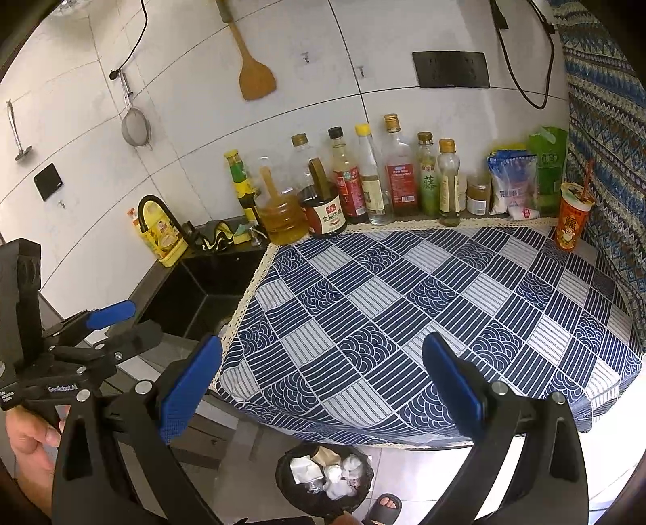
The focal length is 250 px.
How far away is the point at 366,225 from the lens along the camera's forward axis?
61.6cm

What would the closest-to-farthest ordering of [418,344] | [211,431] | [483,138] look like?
1. [418,344]
2. [483,138]
3. [211,431]

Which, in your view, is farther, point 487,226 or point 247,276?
point 247,276

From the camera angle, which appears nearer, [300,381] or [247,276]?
[300,381]

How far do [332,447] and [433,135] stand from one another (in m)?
0.853

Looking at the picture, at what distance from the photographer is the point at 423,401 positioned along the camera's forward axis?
28.5cm

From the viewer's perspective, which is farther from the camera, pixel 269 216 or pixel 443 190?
pixel 269 216

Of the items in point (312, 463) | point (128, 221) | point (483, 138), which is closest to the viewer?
point (483, 138)

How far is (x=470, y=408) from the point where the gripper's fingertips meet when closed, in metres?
0.084

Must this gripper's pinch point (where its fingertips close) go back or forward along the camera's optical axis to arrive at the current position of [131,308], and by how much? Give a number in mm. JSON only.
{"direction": "forward", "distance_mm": 71}

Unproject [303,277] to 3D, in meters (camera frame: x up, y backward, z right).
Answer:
(-0.021, -0.542, -0.036)

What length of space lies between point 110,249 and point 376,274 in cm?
82.7

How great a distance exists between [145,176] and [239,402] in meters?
0.854

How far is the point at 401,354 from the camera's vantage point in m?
0.350

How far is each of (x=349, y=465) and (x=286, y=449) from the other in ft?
2.096

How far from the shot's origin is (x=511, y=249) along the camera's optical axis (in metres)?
0.411

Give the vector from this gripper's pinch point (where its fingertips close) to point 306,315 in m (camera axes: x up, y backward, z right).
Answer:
(-0.054, -0.335, -0.027)

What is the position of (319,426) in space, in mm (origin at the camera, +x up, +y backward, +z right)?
(-338, -452, 0)

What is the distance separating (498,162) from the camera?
1.393 feet

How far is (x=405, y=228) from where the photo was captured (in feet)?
1.843

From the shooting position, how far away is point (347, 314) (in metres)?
0.437

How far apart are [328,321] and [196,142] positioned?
25.41 inches

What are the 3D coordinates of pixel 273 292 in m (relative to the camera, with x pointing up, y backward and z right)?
(-0.055, -0.535, -0.102)

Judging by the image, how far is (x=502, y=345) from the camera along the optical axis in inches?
11.56

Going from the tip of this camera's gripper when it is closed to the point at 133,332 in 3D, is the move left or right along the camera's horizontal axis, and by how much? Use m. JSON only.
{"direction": "left", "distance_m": 0.123}

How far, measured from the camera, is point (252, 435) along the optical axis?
1060 mm

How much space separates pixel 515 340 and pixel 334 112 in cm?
59.1
